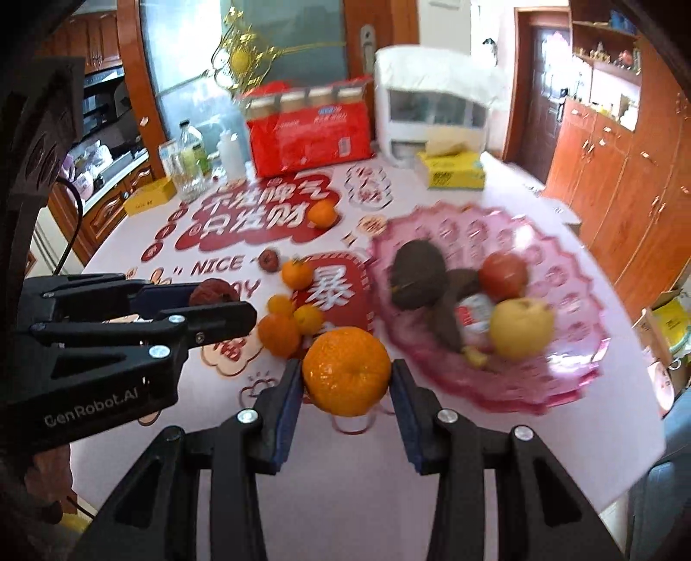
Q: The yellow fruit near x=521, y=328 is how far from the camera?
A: The yellow fruit near x=521, y=328 sits about 19 centimetres away.
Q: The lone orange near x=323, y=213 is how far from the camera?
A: The lone orange near x=323, y=213 sits about 38 centimetres away.
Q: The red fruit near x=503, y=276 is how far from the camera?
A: The red fruit near x=503, y=276 sits about 24 centimetres away.
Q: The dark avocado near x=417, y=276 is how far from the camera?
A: The dark avocado near x=417, y=276 sits about 22 centimetres away.
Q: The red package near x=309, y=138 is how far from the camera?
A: The red package near x=309, y=138 sits about 51 centimetres away.
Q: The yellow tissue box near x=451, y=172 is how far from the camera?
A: The yellow tissue box near x=451, y=172 sits about 44 centimetres away.
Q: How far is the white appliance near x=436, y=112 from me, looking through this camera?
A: Depth: 45 centimetres.
